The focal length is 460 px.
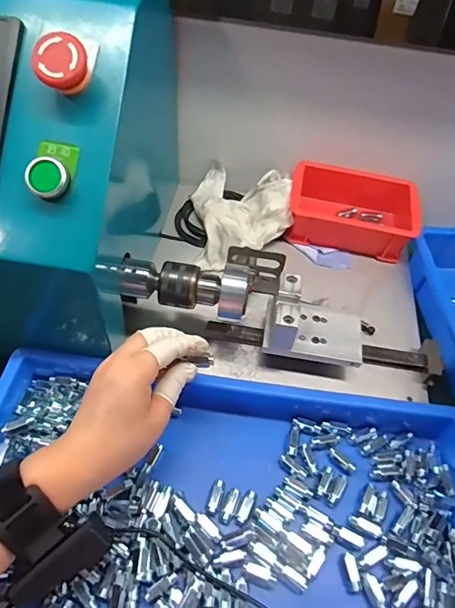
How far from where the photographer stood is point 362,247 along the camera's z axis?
55.4 centimetres

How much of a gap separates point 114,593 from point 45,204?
0.29 meters

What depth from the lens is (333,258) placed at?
0.55 meters

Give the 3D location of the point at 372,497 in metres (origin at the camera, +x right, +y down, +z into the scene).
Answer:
(0.128, 0.171, 0.405)

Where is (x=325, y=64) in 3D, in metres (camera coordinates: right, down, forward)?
(0.110, -0.267, 0.512)

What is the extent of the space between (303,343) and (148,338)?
6.06 inches

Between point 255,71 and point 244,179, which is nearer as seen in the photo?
point 255,71

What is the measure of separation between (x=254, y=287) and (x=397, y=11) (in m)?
2.32

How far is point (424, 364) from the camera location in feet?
1.49

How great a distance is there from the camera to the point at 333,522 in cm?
38.6

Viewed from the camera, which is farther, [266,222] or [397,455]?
[266,222]

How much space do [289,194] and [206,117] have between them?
142 mm

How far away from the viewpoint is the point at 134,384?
1.083ft

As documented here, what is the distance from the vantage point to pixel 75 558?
0.32m

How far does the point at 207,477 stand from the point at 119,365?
143mm

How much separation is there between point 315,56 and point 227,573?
51.5cm

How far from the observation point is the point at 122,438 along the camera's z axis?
1.078 feet

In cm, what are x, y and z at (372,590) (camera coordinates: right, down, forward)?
(11.3, 22.2, 35.6)

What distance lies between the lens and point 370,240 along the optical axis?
0.55 m

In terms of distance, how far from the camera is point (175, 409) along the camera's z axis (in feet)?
1.44

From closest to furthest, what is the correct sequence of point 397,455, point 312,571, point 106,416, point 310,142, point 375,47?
point 106,416 → point 312,571 → point 397,455 → point 375,47 → point 310,142

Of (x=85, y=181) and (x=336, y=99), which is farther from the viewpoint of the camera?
(x=336, y=99)

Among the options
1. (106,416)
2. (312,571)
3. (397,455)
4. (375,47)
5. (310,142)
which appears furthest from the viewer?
(310,142)
